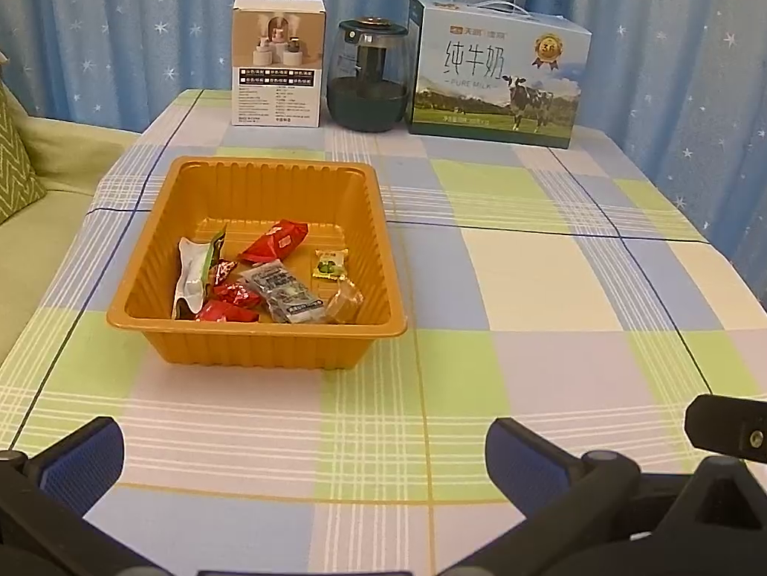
Would you be wrong to say the orange plastic tray at (247, 197) is in neither the centre nor the right of the picture?
=> no
If the robot was trying to centre the milk carton case at (499, 76), did its aim overshoot to the left?
=> yes
